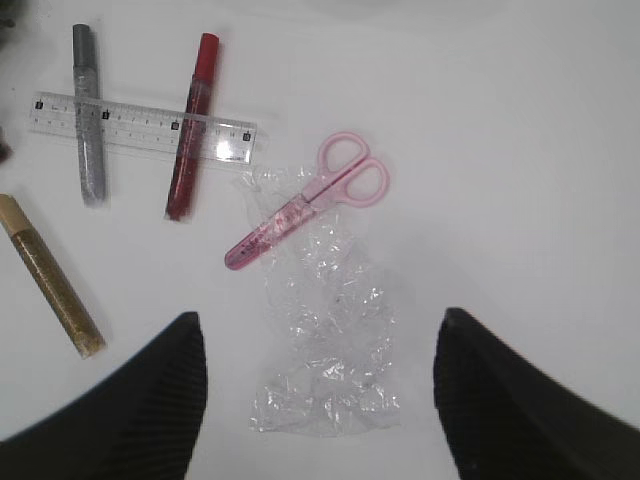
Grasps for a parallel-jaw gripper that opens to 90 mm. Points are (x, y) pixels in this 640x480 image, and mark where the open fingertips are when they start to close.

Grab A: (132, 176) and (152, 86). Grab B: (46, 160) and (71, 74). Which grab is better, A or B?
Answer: A

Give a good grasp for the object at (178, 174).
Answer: [[140, 168], [152, 96]]

